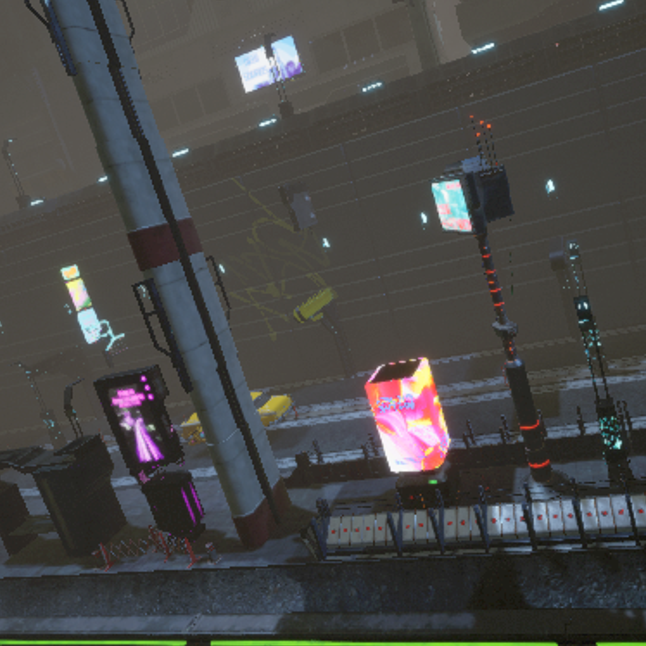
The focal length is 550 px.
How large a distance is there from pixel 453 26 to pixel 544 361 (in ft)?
215

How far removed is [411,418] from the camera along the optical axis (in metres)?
23.0

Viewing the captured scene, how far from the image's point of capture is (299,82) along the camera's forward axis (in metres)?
41.8

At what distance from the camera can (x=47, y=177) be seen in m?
52.9

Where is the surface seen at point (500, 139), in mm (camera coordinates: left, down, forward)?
(-8172, -8472, 23858)

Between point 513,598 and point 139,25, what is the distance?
163ft

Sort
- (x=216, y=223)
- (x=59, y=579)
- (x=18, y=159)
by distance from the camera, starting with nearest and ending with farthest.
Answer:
1. (x=59, y=579)
2. (x=216, y=223)
3. (x=18, y=159)

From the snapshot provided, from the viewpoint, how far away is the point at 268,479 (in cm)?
1878

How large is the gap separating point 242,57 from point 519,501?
39870 millimetres

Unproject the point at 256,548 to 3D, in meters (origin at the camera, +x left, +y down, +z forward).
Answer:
(1.88, 6.85, 18.14)

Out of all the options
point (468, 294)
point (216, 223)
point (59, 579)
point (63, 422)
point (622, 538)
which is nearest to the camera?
point (622, 538)

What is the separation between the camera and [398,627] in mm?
13548

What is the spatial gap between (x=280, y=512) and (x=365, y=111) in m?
18.6

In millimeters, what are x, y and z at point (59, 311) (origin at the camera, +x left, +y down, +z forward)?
(16435, -953, 38027)

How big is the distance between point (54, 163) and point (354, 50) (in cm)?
2915

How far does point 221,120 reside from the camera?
4565 centimetres

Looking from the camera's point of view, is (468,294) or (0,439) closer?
(468,294)

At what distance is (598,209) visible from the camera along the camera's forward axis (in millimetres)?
23141

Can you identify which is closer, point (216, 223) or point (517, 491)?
point (517, 491)

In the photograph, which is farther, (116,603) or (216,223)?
(216,223)

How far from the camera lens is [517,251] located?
2518 centimetres

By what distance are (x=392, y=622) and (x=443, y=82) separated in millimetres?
21771

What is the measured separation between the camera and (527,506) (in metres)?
14.2
